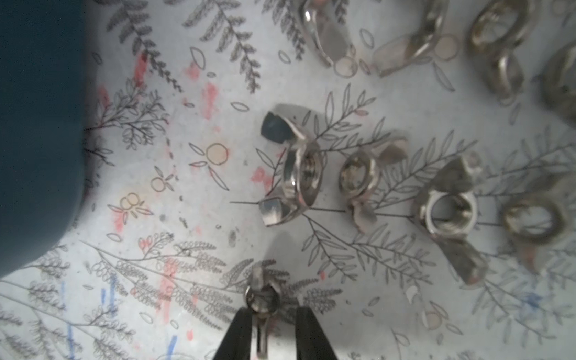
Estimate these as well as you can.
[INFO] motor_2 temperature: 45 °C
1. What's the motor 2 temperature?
The log gives motor 2's temperature as 45 °C.
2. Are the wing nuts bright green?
No, they're silvery metal.
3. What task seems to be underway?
The gripper seems to be picking up or placing small metal wing nuts.
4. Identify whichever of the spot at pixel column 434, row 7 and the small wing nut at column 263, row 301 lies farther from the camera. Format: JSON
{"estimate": "small wing nut at column 263, row 301"}
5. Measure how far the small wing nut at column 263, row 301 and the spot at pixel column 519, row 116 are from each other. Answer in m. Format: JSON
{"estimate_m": 0.113}
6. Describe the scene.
Several silvery wing nuts lie on a pale surface printed with leafy sprigs and marked with red and blue smudges. Dark gripper fingertips show at the bottom edge, near another small metal piece. A dark blue-teal object fills part of the left side.
